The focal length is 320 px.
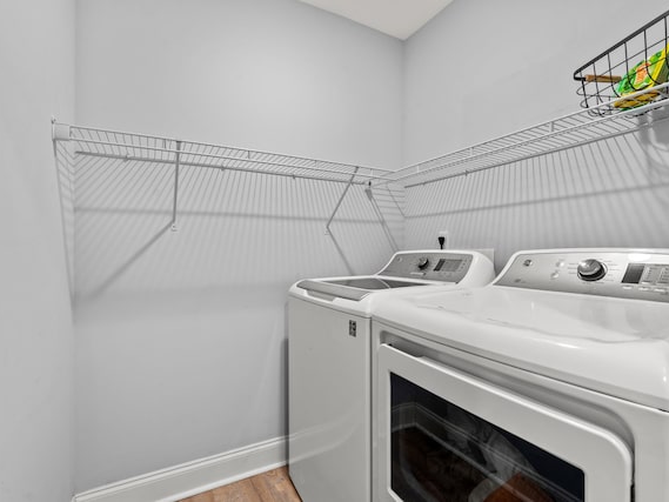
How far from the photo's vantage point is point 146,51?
1390 mm

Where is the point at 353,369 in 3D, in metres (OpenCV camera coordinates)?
(0.06, 0.39, 1.05)

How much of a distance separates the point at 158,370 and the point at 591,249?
69.3 inches

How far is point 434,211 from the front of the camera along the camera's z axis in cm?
189

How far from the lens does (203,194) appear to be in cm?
151

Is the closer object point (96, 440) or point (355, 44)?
point (96, 440)

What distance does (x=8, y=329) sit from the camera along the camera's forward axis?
2.25ft

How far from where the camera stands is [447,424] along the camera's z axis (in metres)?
0.79

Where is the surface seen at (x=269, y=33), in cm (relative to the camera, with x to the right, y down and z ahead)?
(-34, -116, 168)

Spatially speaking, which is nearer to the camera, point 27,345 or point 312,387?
point 27,345

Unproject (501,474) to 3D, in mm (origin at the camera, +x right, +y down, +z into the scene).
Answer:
(358, 479, 680)

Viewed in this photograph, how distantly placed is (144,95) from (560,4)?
69.9 inches

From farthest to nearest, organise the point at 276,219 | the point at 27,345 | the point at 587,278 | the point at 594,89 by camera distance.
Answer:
the point at 276,219 → the point at 594,89 → the point at 587,278 → the point at 27,345

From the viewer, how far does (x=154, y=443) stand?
4.60ft

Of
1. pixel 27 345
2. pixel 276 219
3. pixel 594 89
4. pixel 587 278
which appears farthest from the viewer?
pixel 276 219

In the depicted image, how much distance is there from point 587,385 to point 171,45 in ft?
6.15

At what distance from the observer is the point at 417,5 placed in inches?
70.9

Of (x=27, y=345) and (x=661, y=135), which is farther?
(x=661, y=135)

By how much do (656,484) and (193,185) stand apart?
164 centimetres

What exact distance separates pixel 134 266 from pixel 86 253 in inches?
7.0

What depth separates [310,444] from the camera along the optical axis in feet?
4.35

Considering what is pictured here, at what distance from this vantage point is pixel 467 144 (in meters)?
1.68

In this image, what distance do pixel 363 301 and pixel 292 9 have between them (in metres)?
1.69
